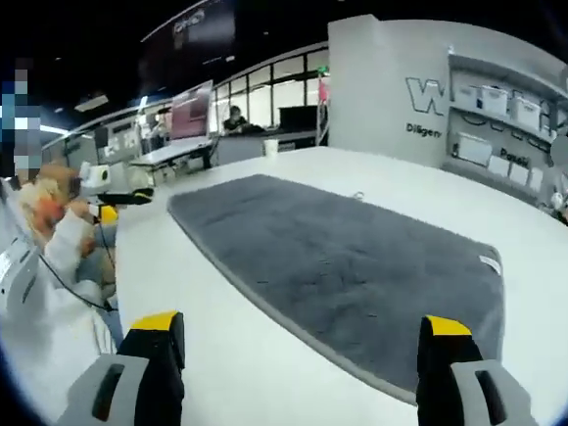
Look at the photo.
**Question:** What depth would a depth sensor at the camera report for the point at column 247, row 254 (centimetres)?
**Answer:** roughly 29.8 cm

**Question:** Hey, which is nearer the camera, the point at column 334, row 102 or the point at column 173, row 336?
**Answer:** the point at column 173, row 336

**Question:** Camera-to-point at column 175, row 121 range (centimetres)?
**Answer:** roughly 83.3 cm

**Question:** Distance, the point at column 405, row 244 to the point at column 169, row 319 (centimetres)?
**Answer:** roughly 32.9 cm

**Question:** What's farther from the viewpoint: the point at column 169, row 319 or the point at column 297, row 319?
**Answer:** the point at column 297, row 319

